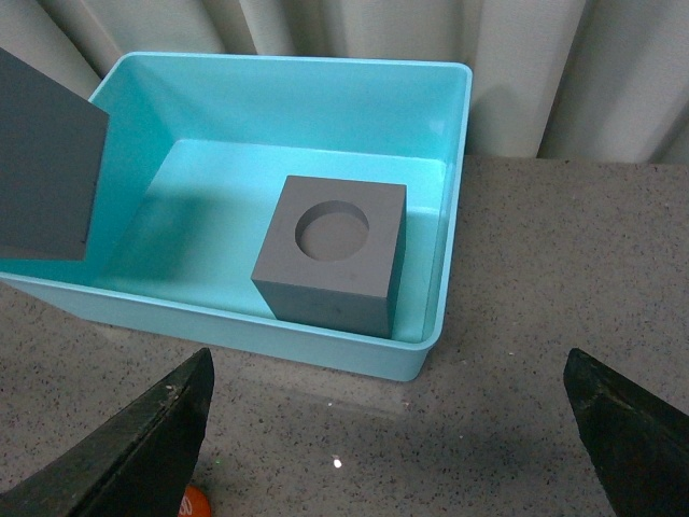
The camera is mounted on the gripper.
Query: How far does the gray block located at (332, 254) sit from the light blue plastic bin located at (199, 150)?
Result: My estimate is 0.261 m.
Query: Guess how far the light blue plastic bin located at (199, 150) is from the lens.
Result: Approximately 0.468 m.
